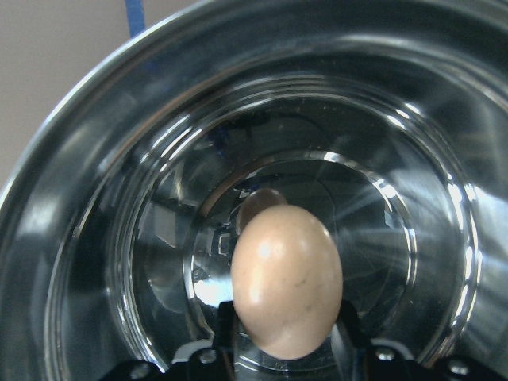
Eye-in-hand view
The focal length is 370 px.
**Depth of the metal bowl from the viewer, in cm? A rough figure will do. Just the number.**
20

